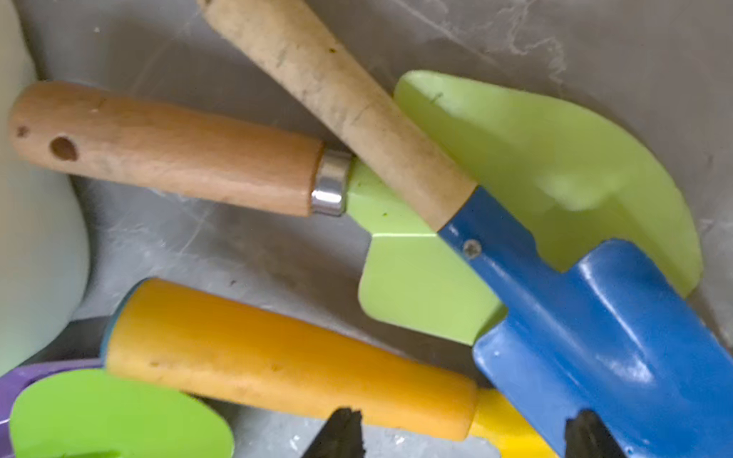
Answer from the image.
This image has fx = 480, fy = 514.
- 3D dist the spot at (289, 365) to the blue metal shovel @ (629, 346): 9.3 centimeters
- the blue metal shovel @ (629, 346)-to-spot at (350, 185) depth gap: 2.5 centimeters
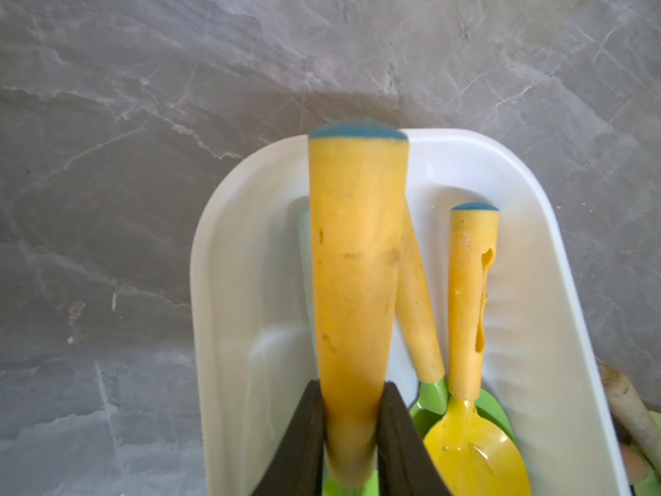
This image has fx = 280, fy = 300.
- 3D dist the shovel @ (355, 265) to the spot at (203, 115): 15.0 centimeters
- the shovel @ (355, 265)-to-spot at (193, 92) depth gap: 9.7 centimeters
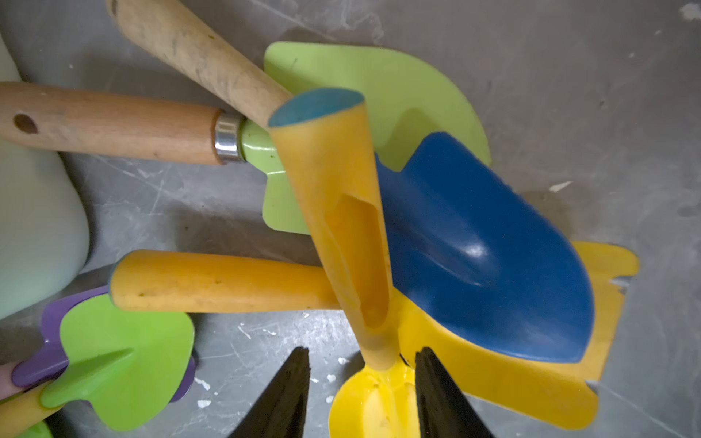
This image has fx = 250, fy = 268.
- 3D dist the spot at (391, 100) to the dark blue trowel @ (485, 246): 6.6 centimeters
